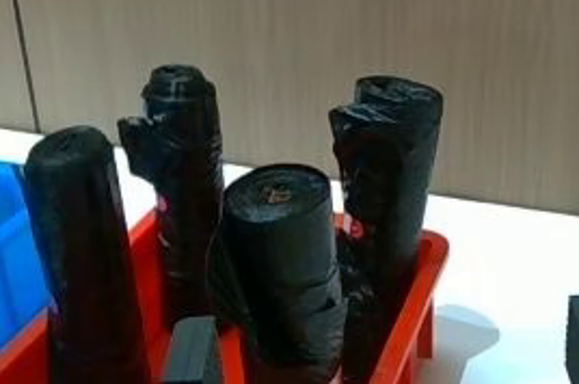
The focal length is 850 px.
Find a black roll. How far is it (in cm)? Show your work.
Location: (98, 365)
Edge pixels: (46, 282), (130, 270)
Size in pixels = sqrt((130 - 46)**2 + (282 - 270)**2) = 85 px
Real size ~ 3.6 cm
Depth = focal length * real size / size in pixels = 850 * 3.6 / 85 = 36.0 cm
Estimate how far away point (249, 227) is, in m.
0.32
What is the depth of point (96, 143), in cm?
37.5
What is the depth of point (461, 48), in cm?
61.1
